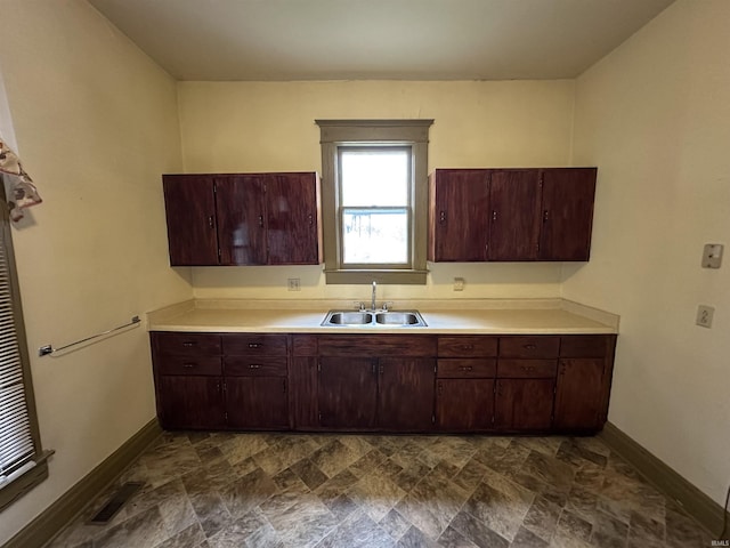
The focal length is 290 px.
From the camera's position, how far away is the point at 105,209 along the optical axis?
1933 mm

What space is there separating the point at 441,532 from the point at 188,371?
2069 mm

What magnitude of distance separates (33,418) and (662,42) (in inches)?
167

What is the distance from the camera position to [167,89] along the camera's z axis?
2.52 m

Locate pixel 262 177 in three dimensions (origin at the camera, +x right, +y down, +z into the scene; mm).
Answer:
(-847, -799, 2416)

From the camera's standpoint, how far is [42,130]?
157 centimetres

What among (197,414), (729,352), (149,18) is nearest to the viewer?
(729,352)

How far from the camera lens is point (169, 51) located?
224cm

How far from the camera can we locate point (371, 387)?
231 centimetres

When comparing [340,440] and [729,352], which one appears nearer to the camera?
[729,352]

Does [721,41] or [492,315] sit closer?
[721,41]

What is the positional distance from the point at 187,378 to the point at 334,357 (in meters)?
1.20

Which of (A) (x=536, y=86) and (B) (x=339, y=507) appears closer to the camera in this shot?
(B) (x=339, y=507)

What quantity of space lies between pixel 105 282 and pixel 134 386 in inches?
31.5

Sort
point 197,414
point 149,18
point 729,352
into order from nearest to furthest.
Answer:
point 729,352
point 149,18
point 197,414

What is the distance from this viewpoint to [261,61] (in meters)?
2.35

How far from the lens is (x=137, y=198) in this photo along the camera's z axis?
7.21 feet

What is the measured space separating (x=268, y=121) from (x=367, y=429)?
2824 mm

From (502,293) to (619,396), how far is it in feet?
3.69

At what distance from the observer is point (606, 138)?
2295mm

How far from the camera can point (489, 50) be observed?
2.23 meters

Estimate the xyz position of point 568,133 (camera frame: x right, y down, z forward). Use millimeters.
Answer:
(1863, -1289, 2666)

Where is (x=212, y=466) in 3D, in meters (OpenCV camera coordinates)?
(-1.07, 1.36, 2.06)
